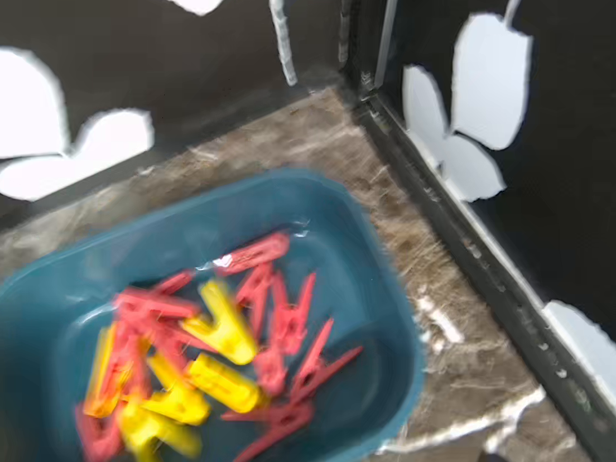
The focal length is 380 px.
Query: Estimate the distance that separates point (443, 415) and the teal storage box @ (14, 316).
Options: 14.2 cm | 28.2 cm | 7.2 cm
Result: 28.2 cm
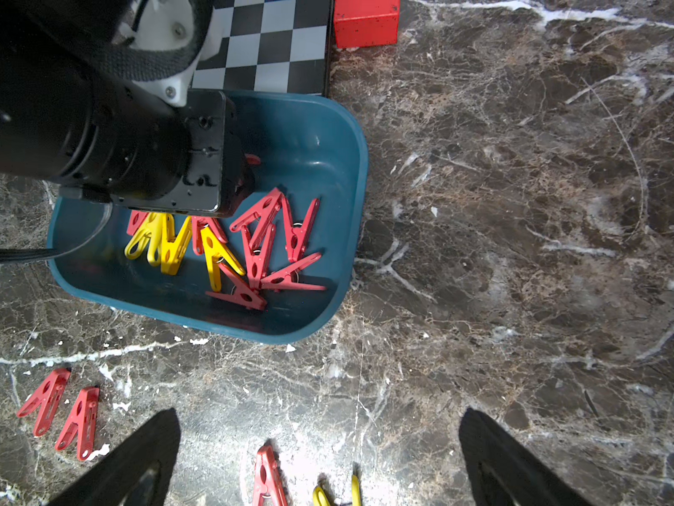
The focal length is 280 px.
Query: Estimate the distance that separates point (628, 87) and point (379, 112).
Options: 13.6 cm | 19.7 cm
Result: 19.7 cm
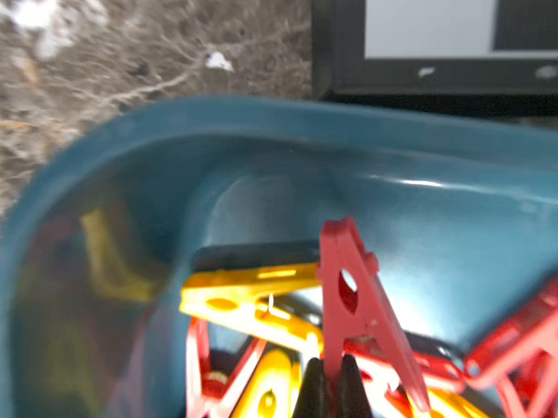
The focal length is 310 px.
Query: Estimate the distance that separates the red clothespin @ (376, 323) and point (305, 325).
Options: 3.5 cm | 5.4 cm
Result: 5.4 cm
